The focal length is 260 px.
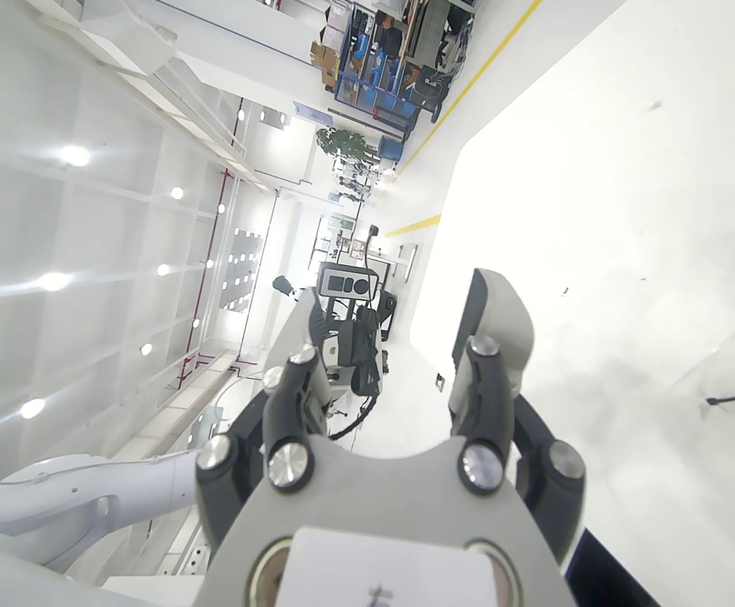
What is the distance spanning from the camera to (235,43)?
4034mm

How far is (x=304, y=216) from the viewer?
691.4cm

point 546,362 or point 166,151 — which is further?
point 166,151

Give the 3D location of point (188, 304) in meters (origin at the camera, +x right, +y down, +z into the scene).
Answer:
(-5.115, 0.522, 6.479)

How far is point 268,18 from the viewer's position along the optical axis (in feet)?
13.24

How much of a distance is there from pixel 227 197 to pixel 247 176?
0.81 meters

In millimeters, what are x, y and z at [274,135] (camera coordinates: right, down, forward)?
(-2984, -3830, 6592)

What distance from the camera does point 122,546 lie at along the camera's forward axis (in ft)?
12.95

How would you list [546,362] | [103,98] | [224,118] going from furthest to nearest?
1. [224,118]
2. [103,98]
3. [546,362]

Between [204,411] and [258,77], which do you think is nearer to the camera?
[258,77]

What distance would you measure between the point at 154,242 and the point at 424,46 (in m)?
5.86

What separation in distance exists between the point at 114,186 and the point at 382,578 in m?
6.29

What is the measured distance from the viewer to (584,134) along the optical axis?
1.113 ft

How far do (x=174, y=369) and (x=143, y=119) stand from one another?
5.38m

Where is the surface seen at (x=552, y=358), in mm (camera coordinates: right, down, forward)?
(194, 90, 305)

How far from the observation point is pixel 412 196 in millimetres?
3754

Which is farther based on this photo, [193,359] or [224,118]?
[193,359]

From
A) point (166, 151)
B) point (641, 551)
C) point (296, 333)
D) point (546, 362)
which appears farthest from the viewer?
point (166, 151)

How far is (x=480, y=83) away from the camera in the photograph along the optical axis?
242.8 cm

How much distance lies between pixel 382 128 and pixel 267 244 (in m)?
4.31

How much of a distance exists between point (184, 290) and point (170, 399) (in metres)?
2.54

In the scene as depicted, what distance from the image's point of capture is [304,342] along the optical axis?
9.8 cm

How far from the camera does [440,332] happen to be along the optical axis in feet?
1.92
